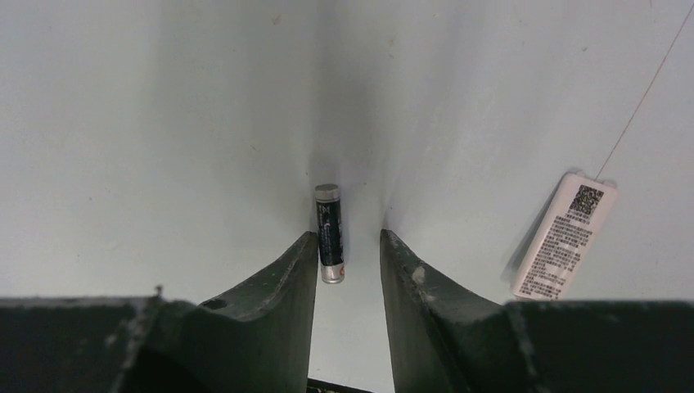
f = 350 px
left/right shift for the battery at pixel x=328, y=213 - left: 0.8 cm
